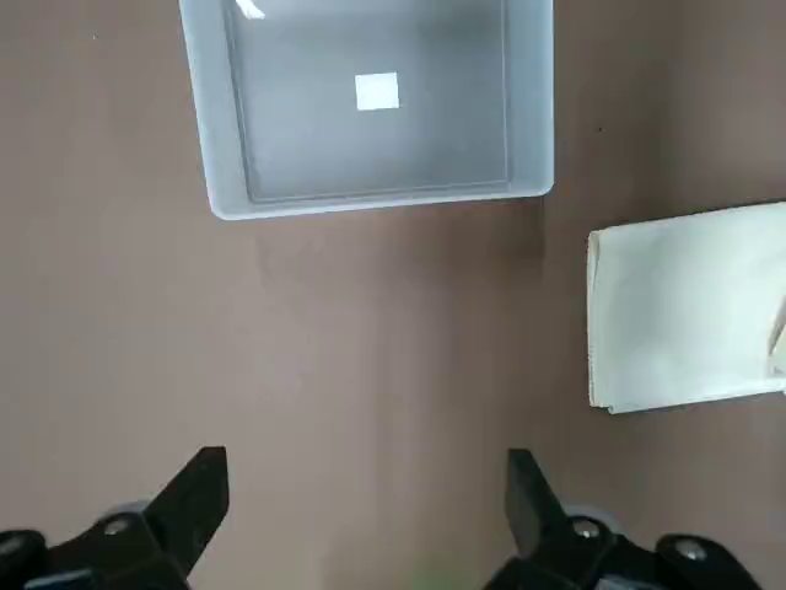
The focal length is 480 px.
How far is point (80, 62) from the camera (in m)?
0.496
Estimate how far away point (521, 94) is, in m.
0.495
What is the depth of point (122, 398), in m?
0.578
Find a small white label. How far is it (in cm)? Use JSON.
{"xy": [377, 89], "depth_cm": 52.0}
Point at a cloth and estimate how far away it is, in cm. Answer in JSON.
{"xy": [685, 291], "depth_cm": 57.0}
